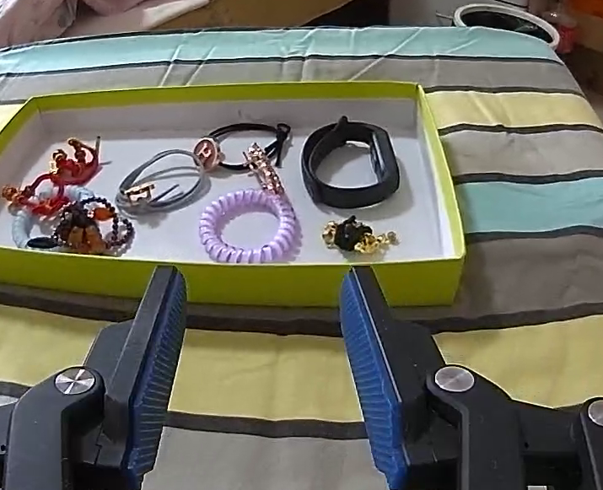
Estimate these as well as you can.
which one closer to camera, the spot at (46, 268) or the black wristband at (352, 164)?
The spot at (46, 268).
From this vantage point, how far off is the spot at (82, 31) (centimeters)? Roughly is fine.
About 77 centimeters.
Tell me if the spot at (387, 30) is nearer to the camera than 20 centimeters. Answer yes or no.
No.
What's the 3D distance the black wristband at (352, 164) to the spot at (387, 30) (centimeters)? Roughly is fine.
About 19 centimeters.
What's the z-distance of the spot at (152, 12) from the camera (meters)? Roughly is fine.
About 0.83 meters.
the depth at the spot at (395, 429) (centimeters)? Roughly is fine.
About 8 centimeters.
